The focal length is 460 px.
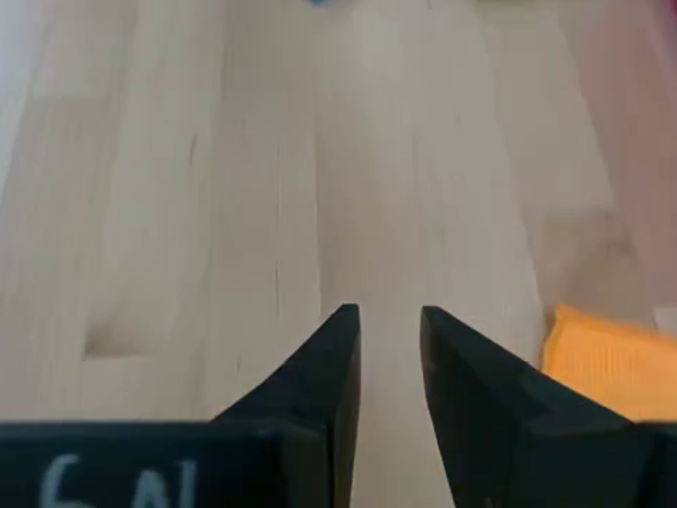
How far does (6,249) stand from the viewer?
20.6 cm

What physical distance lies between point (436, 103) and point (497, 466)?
19.4 cm

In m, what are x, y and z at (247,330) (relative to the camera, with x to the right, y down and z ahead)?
(-0.037, 0.032, 0.190)

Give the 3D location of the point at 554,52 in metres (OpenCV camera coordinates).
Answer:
(0.117, -0.109, 0.241)

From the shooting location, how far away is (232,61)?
24.2 cm

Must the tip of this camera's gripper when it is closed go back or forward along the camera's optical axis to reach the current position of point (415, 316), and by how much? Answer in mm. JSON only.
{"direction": "forward", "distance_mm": 82}

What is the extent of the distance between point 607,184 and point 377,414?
0.498 feet

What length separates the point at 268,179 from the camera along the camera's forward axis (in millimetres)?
215

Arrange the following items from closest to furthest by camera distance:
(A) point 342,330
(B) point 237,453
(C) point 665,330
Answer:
1. (B) point 237,453
2. (A) point 342,330
3. (C) point 665,330

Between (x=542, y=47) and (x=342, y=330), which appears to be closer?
(x=342, y=330)

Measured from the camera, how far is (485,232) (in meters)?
0.204

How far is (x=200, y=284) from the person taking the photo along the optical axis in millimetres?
198

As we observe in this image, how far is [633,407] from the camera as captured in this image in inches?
6.72

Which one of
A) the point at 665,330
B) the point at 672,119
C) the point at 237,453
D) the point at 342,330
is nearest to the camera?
the point at 237,453

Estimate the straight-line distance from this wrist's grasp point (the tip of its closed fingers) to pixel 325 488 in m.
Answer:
0.053

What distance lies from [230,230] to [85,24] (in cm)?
15.4

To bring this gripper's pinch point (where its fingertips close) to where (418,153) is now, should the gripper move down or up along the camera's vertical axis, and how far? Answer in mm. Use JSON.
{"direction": "up", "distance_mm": 67}

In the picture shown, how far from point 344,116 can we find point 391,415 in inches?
5.58

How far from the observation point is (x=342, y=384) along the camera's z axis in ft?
0.225

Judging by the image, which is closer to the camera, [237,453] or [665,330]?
[237,453]

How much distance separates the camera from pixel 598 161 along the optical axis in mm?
216

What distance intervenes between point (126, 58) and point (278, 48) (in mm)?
80

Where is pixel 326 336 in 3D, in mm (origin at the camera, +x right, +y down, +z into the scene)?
(-2, 15, 86)

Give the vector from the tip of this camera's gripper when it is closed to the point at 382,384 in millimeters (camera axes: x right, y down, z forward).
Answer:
(3, 34, 72)

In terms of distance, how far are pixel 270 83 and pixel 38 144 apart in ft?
0.380

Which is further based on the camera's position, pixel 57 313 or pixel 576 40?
pixel 576 40

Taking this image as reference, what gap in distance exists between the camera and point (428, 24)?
249 millimetres
